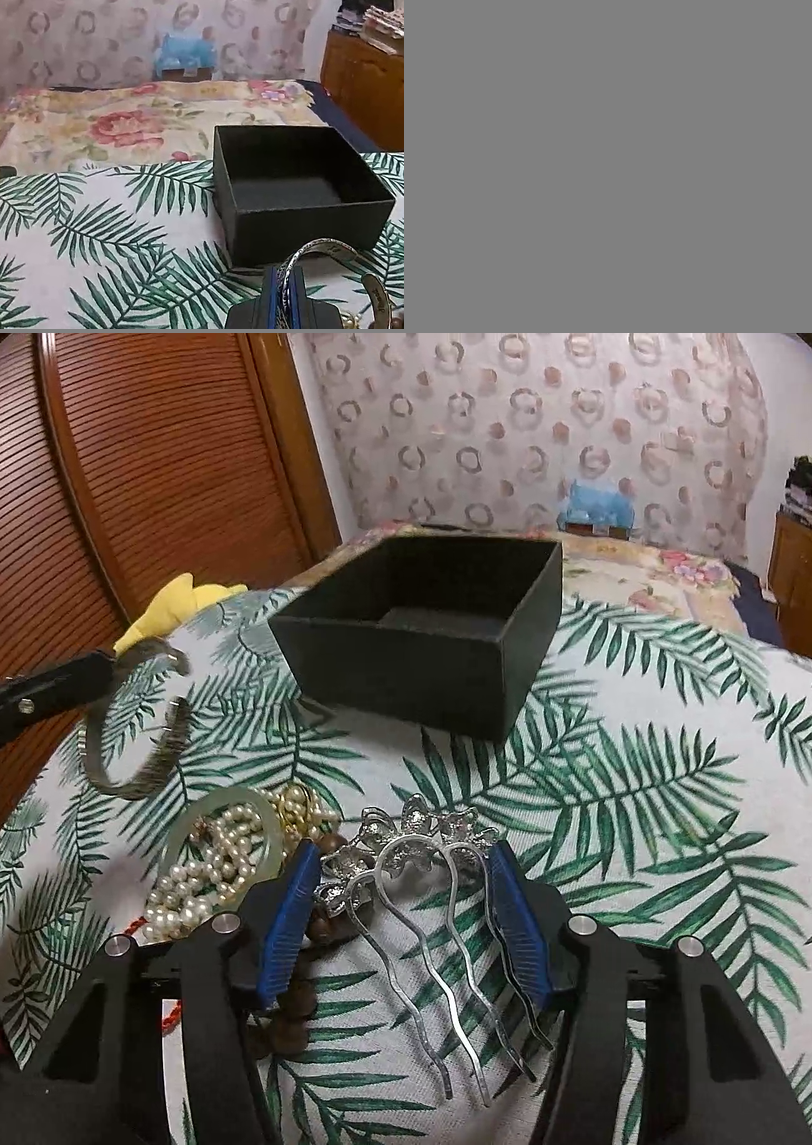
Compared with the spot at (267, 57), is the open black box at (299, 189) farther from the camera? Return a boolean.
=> false
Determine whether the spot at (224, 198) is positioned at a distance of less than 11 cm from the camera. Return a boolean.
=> false
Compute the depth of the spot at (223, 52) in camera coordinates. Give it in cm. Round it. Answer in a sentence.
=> Judging by eye, the spot at (223, 52) is 206 cm from the camera.
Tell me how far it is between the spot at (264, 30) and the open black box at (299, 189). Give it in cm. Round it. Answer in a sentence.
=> The segment joining the spot at (264, 30) and the open black box at (299, 189) has a length of 194 cm.
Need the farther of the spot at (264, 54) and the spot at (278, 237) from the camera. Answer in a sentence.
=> When the spot at (264, 54) and the spot at (278, 237) are compared by camera distance, the farther is the spot at (264, 54).
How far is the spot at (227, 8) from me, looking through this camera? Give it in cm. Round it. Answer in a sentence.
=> The spot at (227, 8) sits 193 cm from the camera.
